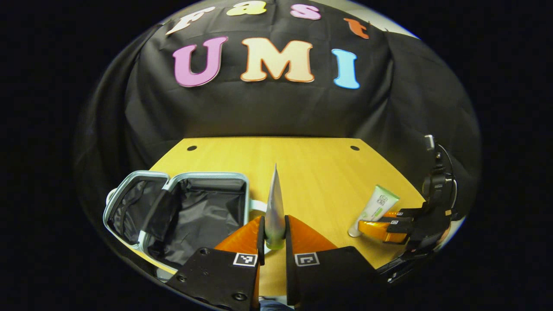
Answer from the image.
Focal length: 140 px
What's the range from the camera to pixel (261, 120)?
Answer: Its depth is about 0.684 meters.
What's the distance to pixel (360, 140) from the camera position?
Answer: Pixel (360, 140) sits about 0.773 meters away.
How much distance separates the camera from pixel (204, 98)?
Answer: 0.561 meters, roughly.
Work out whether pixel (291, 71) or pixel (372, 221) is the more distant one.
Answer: Pixel (291, 71) is more distant.
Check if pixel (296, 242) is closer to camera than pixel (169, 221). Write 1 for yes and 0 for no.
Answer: 1
